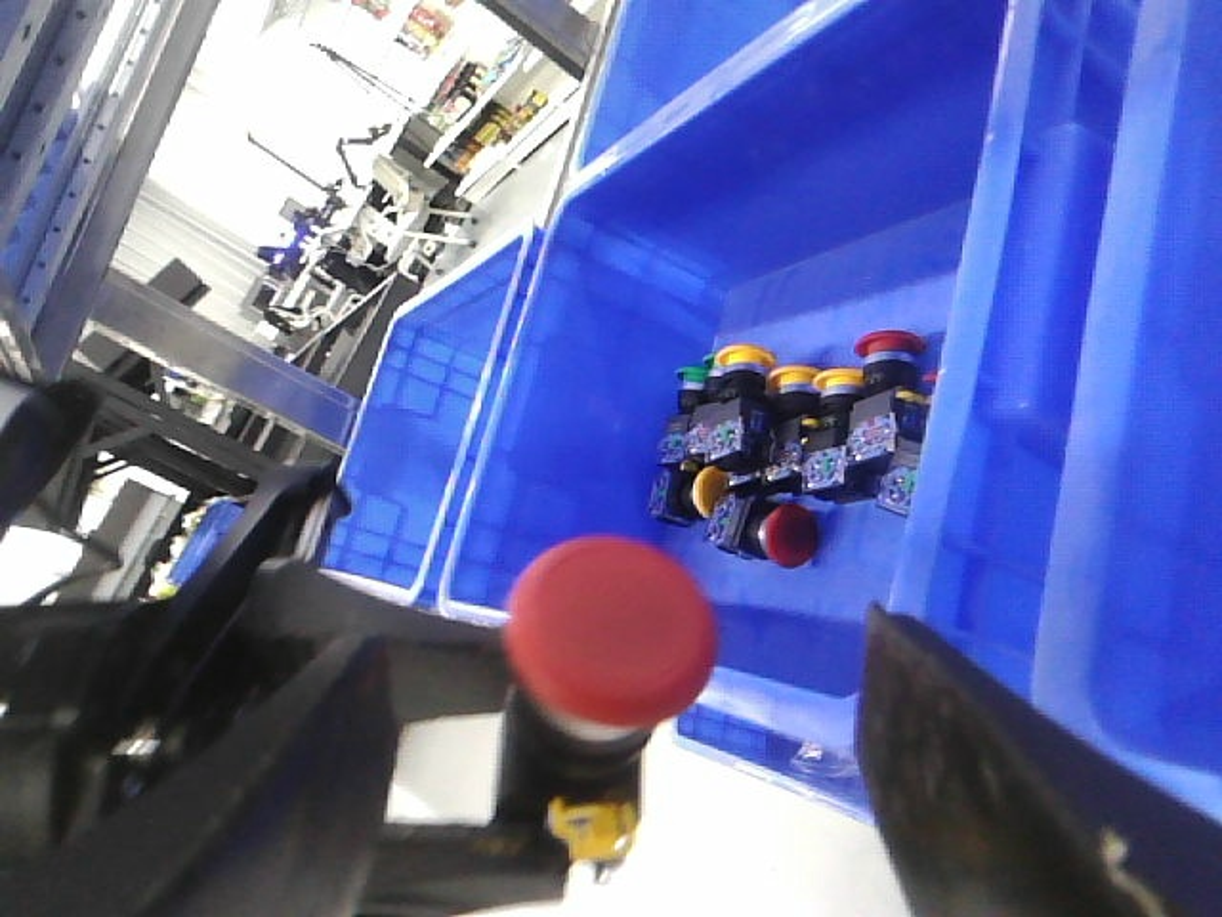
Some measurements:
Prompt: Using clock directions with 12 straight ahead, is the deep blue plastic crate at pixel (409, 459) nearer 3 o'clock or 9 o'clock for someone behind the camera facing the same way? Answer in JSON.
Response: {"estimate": "9 o'clock"}

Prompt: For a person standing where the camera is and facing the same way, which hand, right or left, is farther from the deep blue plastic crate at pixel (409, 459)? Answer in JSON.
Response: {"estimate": "right"}

